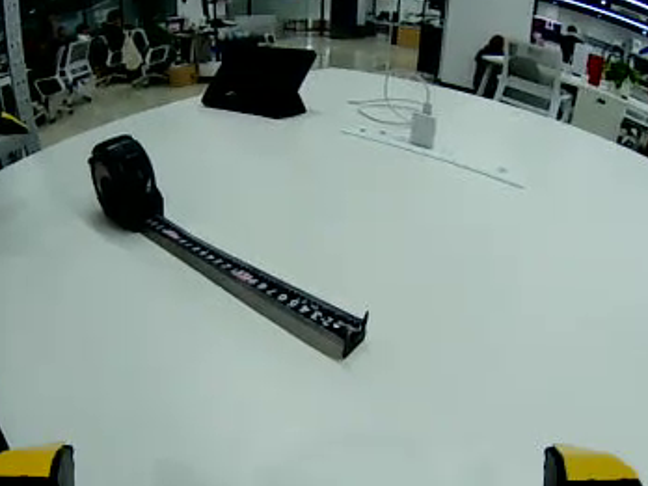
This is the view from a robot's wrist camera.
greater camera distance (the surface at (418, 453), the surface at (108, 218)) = surface at (108, 218)
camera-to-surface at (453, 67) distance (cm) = 543.3
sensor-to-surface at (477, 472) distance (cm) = 18.0
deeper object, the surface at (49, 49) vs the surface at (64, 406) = surface at (49, 49)
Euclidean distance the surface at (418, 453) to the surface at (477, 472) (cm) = 3.7
